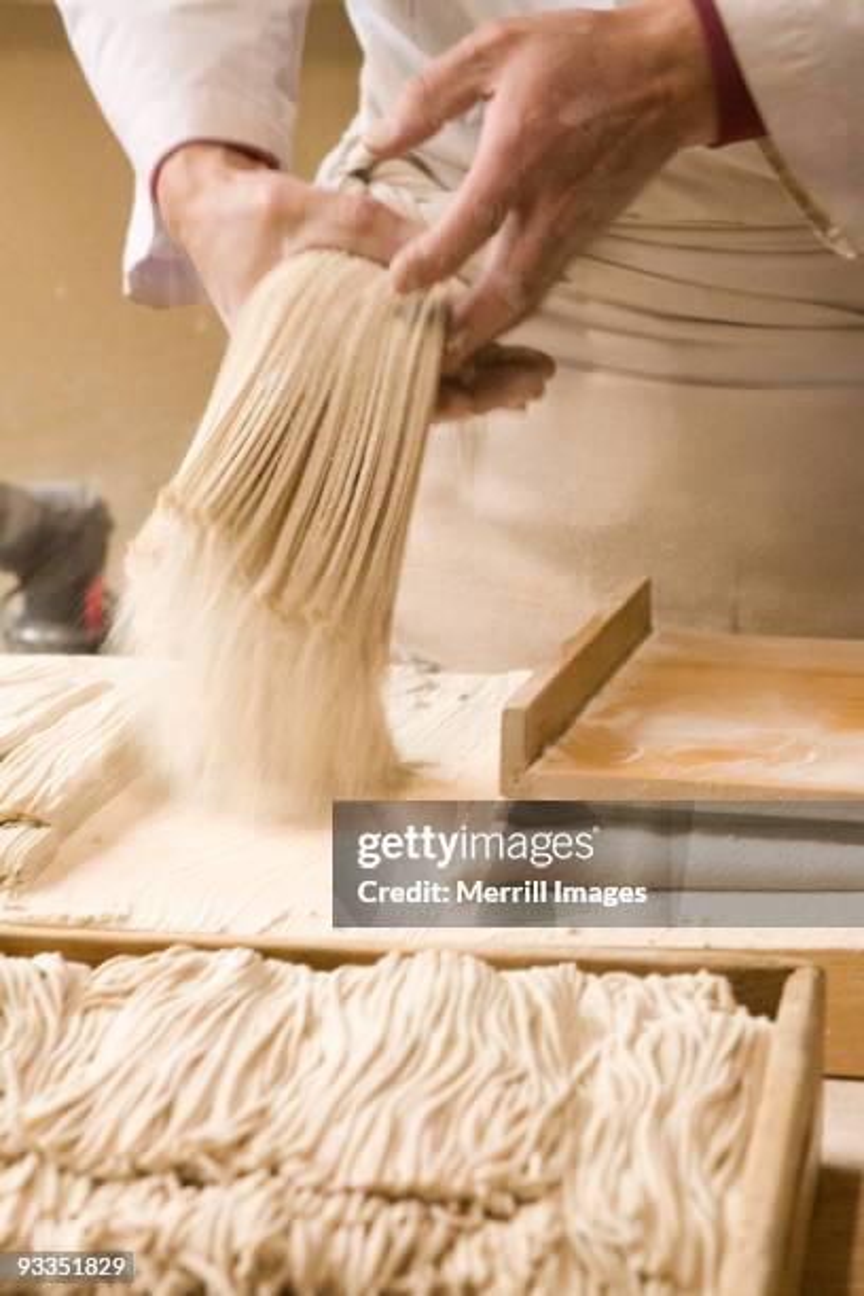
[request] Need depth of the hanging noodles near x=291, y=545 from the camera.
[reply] The hanging noodles near x=291, y=545 sits about 1.245 metres away.
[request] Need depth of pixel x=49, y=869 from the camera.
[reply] Pixel x=49, y=869 sits about 1.236 metres away.
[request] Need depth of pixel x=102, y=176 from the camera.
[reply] Pixel x=102, y=176 sits about 1.340 metres away.
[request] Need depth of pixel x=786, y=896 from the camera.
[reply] Pixel x=786, y=896 sits about 1.174 metres away.
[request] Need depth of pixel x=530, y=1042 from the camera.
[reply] Pixel x=530, y=1042 sits about 0.995 metres away.
